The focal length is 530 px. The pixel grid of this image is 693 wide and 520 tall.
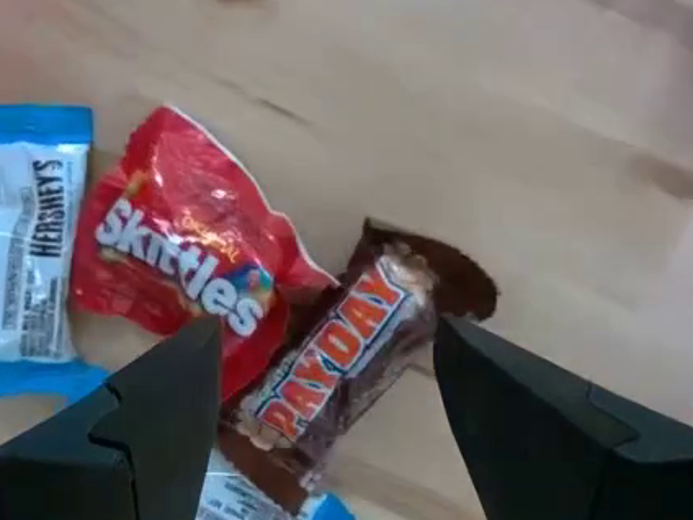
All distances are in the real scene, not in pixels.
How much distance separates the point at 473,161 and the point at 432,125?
1.6 cm

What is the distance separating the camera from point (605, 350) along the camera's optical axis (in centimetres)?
16.8

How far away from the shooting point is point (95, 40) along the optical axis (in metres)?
0.162

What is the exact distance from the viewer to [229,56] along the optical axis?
0.163 metres

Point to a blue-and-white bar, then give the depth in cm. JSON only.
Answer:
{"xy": [26, 251], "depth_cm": 14.8}

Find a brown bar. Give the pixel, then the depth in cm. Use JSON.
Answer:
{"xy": [335, 357], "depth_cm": 14.7}

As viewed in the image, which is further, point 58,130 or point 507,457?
point 58,130

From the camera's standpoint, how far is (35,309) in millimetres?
148

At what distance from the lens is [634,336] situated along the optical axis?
0.168 m

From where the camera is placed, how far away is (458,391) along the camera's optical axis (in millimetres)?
97

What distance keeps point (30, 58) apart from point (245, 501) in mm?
157

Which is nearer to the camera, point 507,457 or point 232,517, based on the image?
point 507,457

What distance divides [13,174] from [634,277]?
0.622ft

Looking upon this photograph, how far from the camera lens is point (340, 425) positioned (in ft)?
0.504

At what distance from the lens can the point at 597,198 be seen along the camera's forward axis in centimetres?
16.6

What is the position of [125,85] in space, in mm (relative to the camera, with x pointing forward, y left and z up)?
(163, 71, 56)

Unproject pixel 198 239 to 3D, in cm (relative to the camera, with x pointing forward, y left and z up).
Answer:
(14.6, 4.2, 0.6)

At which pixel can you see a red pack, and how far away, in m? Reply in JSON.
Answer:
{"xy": [188, 275], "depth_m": 0.145}

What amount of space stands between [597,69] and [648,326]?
78 mm

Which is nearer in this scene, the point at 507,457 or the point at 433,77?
the point at 507,457
